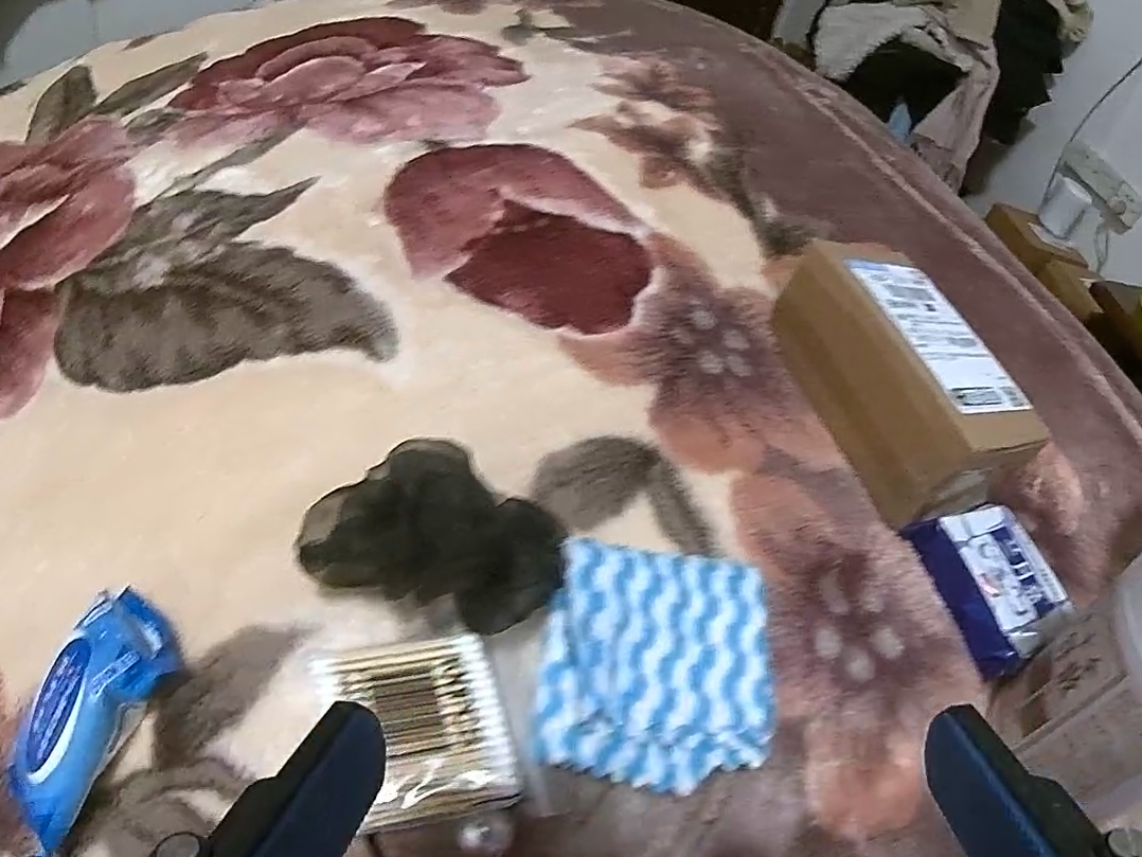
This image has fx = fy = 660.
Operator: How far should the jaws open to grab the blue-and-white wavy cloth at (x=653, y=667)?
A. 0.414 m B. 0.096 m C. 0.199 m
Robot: B. 0.096 m
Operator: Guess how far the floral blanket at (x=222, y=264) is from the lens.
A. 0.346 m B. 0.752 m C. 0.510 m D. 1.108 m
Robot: A. 0.346 m
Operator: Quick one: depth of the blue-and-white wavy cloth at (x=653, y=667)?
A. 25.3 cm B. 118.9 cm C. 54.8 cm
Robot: A. 25.3 cm
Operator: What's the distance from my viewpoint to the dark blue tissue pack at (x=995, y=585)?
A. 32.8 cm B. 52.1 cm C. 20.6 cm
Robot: A. 32.8 cm
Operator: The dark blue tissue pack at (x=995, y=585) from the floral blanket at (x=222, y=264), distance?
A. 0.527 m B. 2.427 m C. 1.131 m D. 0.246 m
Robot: A. 0.527 m
